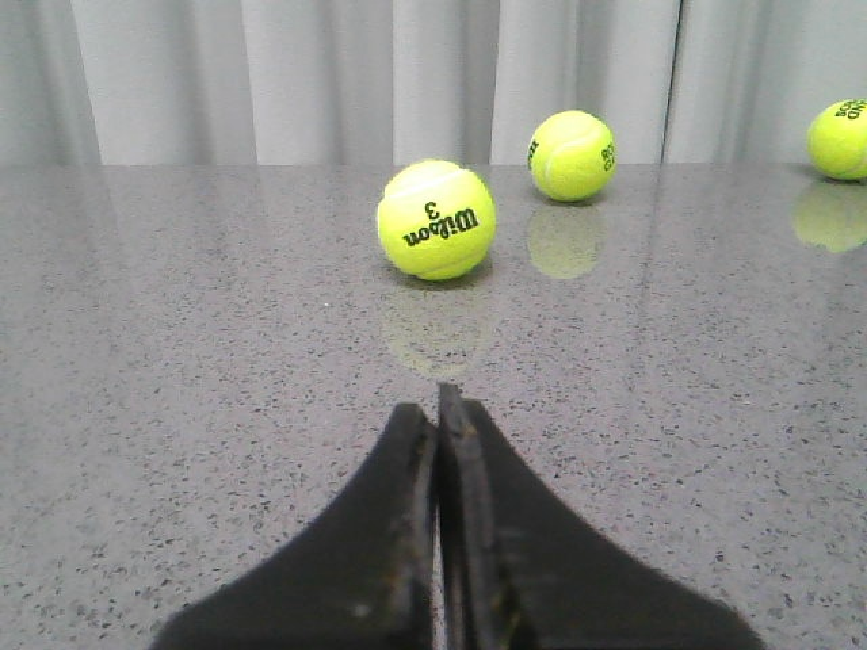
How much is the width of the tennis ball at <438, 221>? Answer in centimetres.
6.6 cm
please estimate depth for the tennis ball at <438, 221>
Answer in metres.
0.354 m
